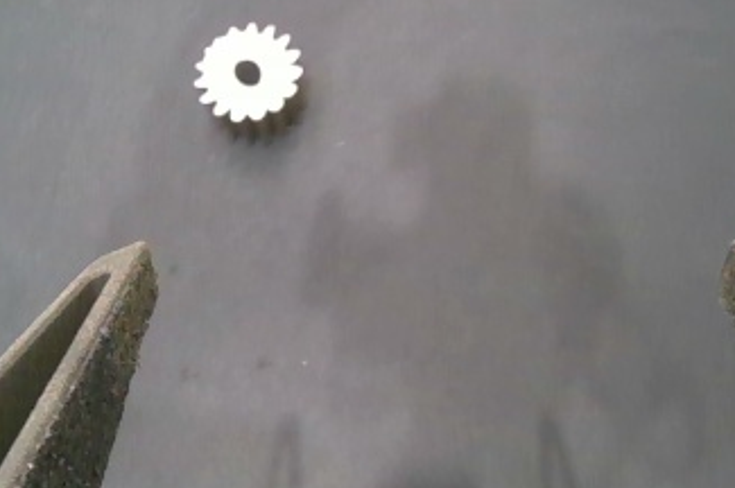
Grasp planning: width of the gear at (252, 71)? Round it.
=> 0.04 m.
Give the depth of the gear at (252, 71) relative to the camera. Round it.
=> 0.31 m.
